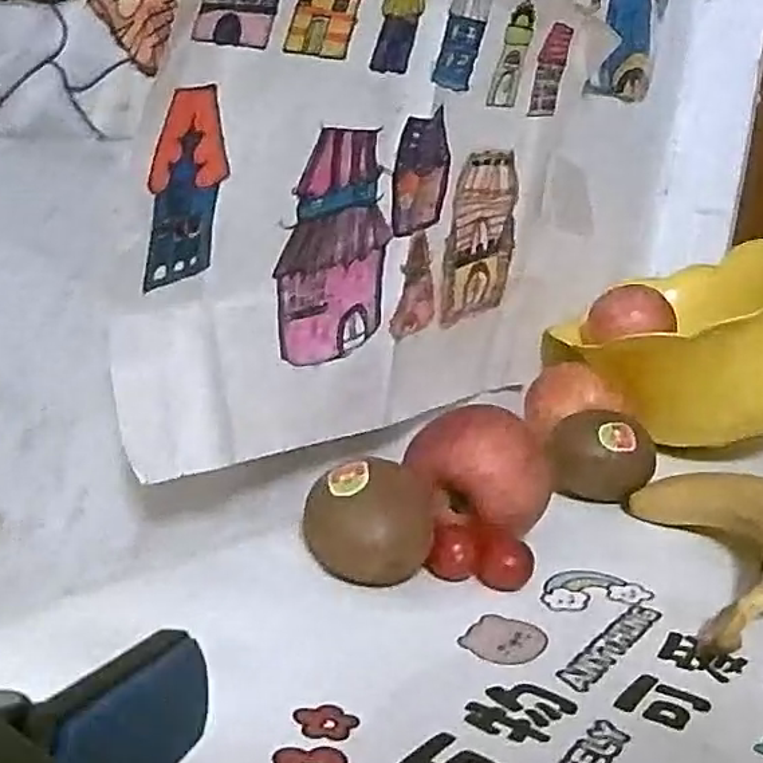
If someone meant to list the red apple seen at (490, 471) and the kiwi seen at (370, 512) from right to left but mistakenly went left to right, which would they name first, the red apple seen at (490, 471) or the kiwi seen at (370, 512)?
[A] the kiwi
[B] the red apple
[A]
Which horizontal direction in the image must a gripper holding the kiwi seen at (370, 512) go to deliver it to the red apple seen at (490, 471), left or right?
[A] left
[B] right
[B]
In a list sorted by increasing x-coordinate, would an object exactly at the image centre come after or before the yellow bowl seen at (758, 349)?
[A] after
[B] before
[B]
